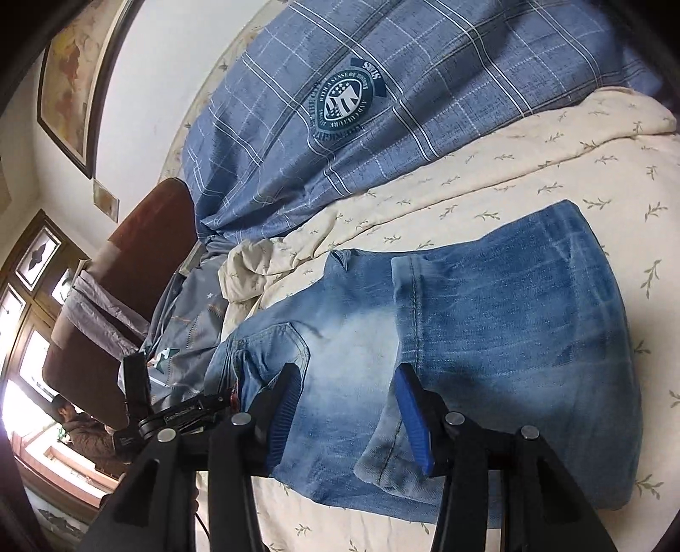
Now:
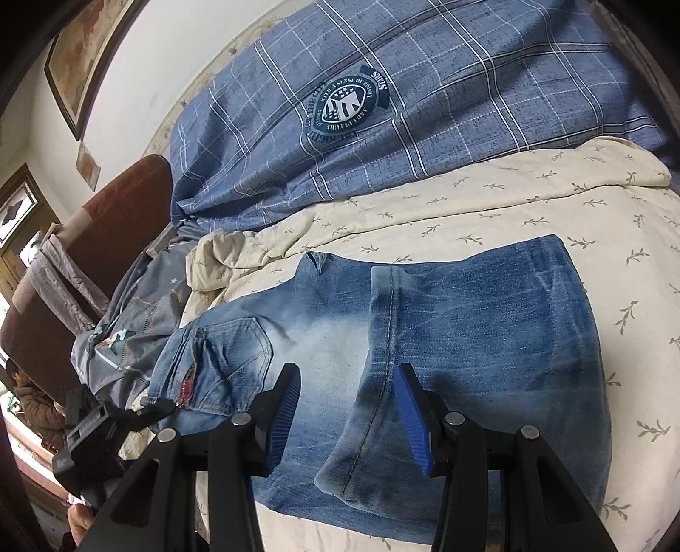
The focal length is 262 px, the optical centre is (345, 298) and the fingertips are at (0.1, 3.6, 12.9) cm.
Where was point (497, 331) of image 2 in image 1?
[520, 307]
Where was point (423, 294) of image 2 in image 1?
[445, 279]
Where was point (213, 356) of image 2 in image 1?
[253, 366]
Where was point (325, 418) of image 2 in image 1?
[364, 409]
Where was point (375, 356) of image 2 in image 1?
[405, 345]
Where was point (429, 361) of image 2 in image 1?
[456, 345]
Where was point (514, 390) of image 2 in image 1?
[541, 367]
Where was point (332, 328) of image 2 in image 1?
[363, 322]
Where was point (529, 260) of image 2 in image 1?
[544, 231]
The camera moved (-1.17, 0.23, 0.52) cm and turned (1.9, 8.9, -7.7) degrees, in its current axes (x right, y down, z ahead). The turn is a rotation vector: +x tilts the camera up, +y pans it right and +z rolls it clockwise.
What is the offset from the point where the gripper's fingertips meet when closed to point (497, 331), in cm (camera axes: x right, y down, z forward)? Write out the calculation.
Same point in image 1: (520, 307)
Lens distortion: too large to triangulate
Depth by eye ≈ 13.7 cm
Right of the camera ≈ 9.2 cm
Down from the camera ≈ 1.9 cm
From the fingertips = (right, down, depth) - fingertips = (9.2, 1.9, 13.7) - (0.1, 3.6, 12.9) = (9.1, -1.7, 0.8) cm
Is that point where the fingertips would close? no
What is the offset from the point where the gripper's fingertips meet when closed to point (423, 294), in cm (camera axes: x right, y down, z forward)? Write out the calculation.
Same point in image 1: (445, 279)
Lens distortion: too large to triangulate
Depth by eye ≈ 17.5 cm
Right of the camera ≈ 5.4 cm
Down from the camera ≈ -0.3 cm
From the fingertips = (right, down, depth) - fingertips = (5.4, -0.3, 17.5) - (0.1, 3.6, 12.9) = (5.3, -3.9, 4.6) cm
Is that point where the fingertips would close? no
